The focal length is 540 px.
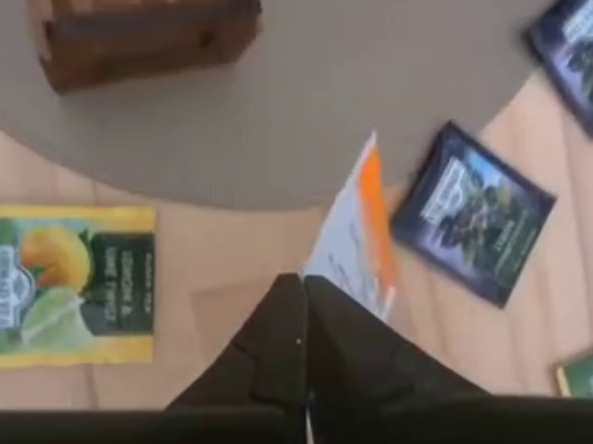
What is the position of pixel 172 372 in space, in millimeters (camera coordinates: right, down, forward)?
(-54, 66, 232)

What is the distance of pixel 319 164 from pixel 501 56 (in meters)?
0.115

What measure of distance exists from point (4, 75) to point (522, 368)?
0.284 m

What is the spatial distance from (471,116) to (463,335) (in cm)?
11.0

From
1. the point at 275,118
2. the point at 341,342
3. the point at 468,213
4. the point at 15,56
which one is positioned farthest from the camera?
the point at 468,213

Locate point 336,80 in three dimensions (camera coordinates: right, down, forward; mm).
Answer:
(18, -67, 252)

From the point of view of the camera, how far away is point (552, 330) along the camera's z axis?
294 mm

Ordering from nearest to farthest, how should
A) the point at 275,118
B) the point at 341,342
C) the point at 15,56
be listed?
the point at 341,342 < the point at 15,56 < the point at 275,118

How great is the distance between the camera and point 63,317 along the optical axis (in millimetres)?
214

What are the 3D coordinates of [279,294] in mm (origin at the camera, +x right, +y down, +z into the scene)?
(-3, 13, 95)

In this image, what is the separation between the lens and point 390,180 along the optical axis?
0.261 m

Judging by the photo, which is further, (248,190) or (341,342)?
(248,190)

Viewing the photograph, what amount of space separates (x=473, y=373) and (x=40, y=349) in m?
0.206

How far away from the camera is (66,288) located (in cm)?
21.4

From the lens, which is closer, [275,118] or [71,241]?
[71,241]

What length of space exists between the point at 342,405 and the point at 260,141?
0.179 m

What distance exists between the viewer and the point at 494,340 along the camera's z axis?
0.283 m

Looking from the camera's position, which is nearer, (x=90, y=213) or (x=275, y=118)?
(x=90, y=213)

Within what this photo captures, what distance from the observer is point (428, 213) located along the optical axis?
264 millimetres

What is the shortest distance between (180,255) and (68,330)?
0.056 m

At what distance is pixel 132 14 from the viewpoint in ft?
0.530

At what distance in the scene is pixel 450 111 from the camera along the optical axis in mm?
272

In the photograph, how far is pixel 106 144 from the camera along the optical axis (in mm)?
220
